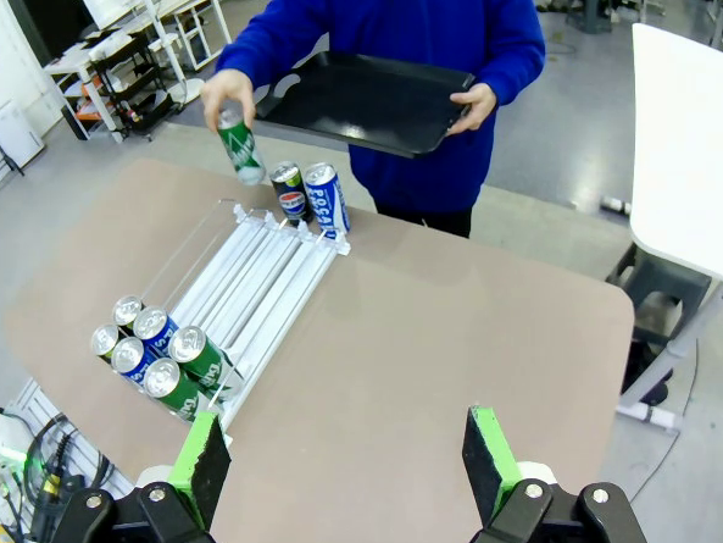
[request] Tell me which of the surface at (483, 87) and the surface at (444, 404) sits nearer to the lens. Tell me briefly.
[reply] Going with the surface at (444, 404).
[request] Tell me which of the surface at (552, 281) and the surface at (633, 164) sits nearer to the lens. Tell me briefly.
[reply] Going with the surface at (552, 281).
[request] Tell me which of the surface at (48, 454) and the surface at (135, 5) sits nearer to the lens. Tell me briefly.
[reply] Going with the surface at (48, 454).
[request] In this picture, how far from the camera is the surface at (21, 1)? Use inches. Tell me briefly.
[reply] Looks like 86.8 inches.
[request] How far off is the surface at (633, 164) from the surface at (483, 87)? Use inches. Answer in a sentence.
[reply] That's roughly 70.3 inches.
[request] What's the as-the-crow-flies distance from the surface at (552, 281) to the surface at (444, 404)? Use inches. Tell me briefly.
[reply] Estimated: 10.3 inches.
